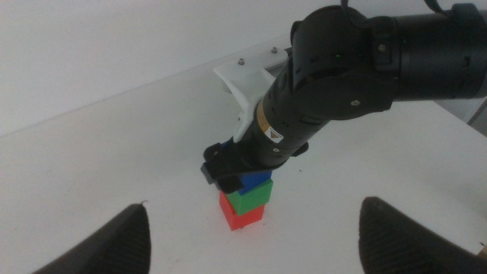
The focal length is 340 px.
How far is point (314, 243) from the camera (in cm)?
49.6
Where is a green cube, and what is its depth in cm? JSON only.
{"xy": [246, 202], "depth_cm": 45.1}
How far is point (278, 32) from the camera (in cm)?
84.3
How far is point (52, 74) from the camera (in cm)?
58.0
